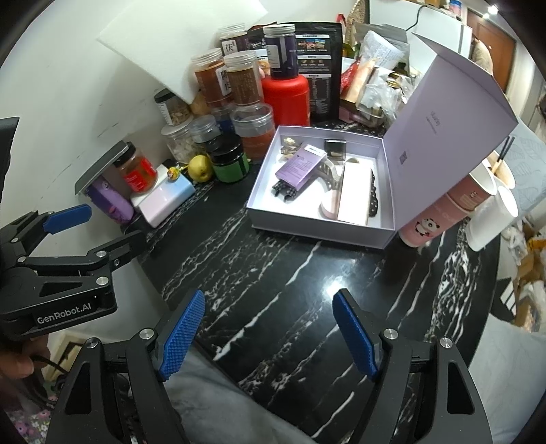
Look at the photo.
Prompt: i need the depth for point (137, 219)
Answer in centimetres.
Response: 41 cm.

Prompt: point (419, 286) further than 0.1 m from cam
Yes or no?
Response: Yes.

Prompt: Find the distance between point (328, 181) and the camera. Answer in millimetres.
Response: 377 mm.

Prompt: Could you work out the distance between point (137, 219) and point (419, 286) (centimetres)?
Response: 58 cm.

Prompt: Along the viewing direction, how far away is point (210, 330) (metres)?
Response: 0.28 m.

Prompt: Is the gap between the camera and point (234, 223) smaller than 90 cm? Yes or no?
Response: Yes.

